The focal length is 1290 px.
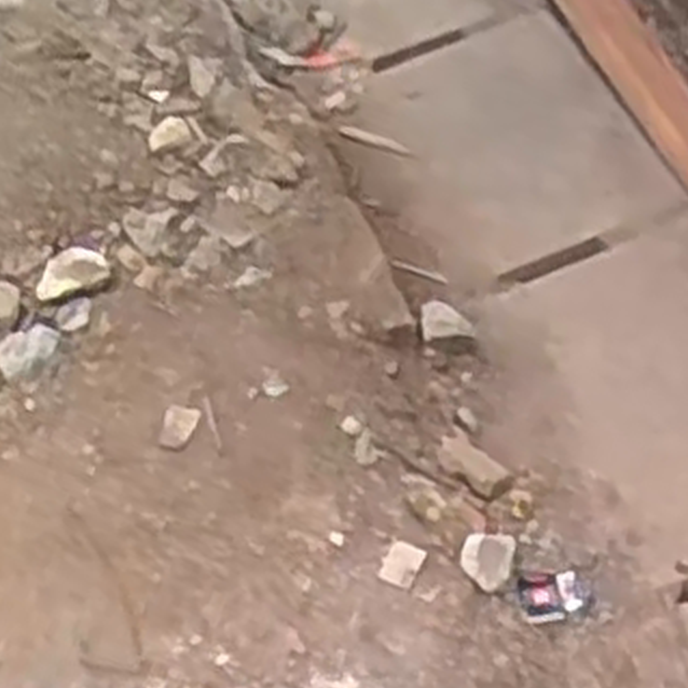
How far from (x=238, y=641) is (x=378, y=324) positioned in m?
0.555

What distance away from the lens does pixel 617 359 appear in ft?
6.311

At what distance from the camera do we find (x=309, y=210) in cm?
201.4

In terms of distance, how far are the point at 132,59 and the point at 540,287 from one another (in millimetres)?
811

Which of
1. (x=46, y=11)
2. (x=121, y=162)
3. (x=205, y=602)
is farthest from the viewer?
(x=46, y=11)

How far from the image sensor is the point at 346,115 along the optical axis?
7.661 feet

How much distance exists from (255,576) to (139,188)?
2.247 ft

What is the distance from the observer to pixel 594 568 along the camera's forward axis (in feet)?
5.572

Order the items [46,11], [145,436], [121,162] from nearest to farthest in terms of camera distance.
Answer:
[145,436]
[121,162]
[46,11]

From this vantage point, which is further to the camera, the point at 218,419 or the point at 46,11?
the point at 46,11

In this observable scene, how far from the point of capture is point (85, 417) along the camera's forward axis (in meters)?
1.814

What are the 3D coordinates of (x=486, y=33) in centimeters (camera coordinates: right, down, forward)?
(26.7, -57.7, 244.6)

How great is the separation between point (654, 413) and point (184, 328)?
69.3 centimetres

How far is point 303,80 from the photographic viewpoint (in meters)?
2.405

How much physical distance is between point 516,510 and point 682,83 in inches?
35.21

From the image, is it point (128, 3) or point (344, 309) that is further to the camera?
point (128, 3)

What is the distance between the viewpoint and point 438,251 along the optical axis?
212.2cm

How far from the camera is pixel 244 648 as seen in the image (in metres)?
1.578

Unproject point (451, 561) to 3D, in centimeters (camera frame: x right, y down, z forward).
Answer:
(14.2, 28.8, 168.4)

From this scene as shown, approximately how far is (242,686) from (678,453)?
2.321 ft

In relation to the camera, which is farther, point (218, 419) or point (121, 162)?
point (121, 162)

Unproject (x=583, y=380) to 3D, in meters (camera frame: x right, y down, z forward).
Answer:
(0.358, 0.055, 1.915)

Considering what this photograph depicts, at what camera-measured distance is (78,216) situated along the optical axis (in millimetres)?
1998
